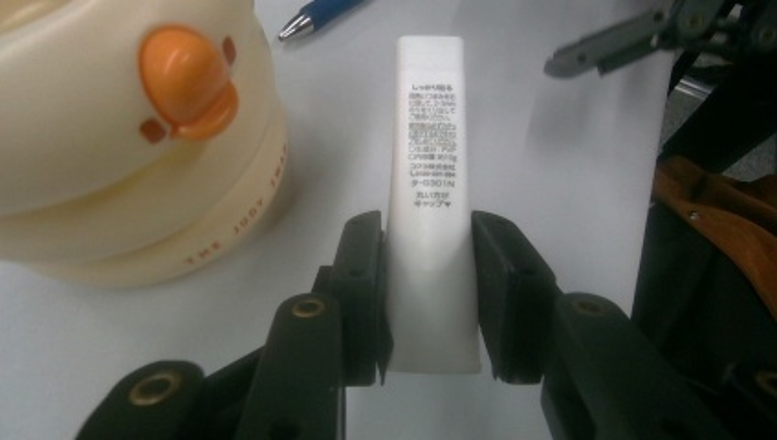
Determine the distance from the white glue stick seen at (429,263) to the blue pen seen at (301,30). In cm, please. 14.3
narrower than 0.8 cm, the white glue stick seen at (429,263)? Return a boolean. false
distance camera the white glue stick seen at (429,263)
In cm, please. 9.4
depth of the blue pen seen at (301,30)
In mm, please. 184
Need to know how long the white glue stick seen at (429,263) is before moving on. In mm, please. 86
